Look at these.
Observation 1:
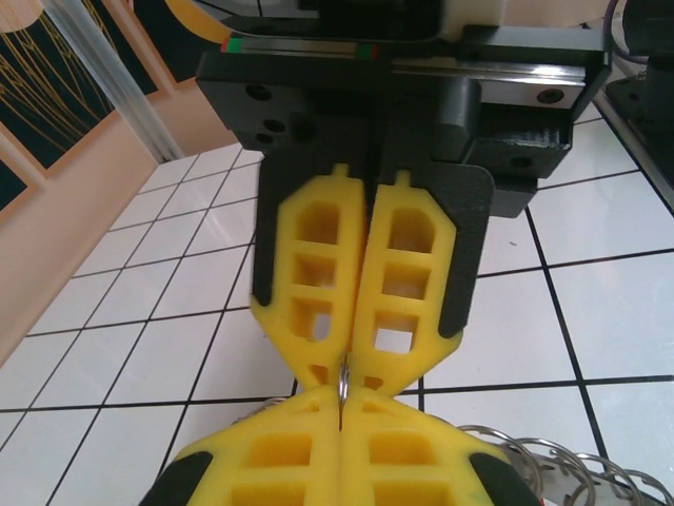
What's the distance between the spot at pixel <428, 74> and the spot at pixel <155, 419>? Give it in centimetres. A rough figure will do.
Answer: approximately 36 centimeters
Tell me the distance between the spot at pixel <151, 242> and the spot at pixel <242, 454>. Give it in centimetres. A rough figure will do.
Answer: approximately 58 centimeters
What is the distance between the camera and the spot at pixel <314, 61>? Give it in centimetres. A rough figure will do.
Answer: approximately 10 centimeters
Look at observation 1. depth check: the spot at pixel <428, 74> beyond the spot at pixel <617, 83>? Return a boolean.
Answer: false
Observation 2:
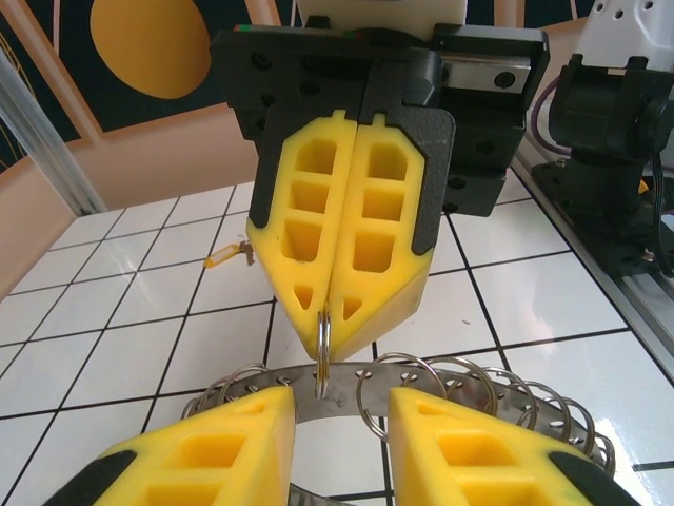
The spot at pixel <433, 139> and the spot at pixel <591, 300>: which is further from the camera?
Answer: the spot at pixel <591, 300>
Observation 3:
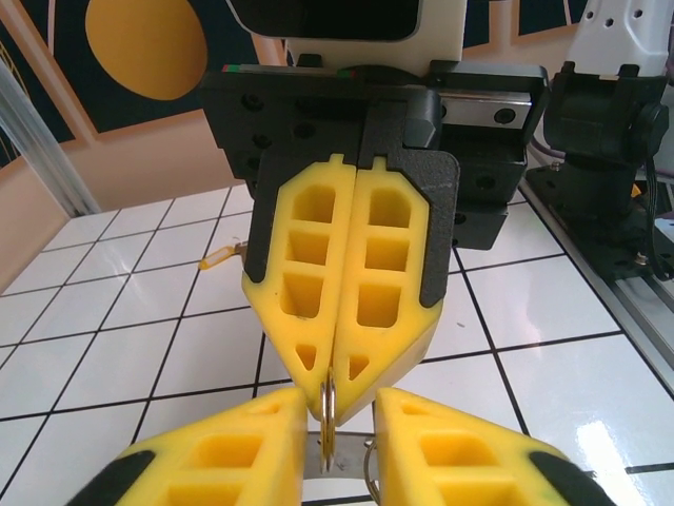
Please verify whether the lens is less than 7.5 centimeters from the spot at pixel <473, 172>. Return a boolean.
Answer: false
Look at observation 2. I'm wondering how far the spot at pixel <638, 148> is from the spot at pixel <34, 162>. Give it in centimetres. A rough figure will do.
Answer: approximately 85 centimeters
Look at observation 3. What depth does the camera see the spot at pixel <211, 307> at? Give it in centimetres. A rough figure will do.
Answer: approximately 45 centimeters
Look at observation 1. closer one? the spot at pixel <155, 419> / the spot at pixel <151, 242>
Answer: the spot at pixel <155, 419>
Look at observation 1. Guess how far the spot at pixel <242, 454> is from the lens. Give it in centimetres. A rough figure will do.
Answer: approximately 7 centimeters
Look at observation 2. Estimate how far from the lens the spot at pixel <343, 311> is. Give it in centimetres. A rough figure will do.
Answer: approximately 11 centimeters
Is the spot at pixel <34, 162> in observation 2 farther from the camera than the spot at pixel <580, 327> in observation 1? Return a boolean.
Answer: true
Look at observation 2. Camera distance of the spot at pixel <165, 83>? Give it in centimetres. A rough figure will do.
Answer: approximately 67 centimeters
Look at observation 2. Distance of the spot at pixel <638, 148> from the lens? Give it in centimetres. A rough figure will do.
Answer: approximately 34 centimeters
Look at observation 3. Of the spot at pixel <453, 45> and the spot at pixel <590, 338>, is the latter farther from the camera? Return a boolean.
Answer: true
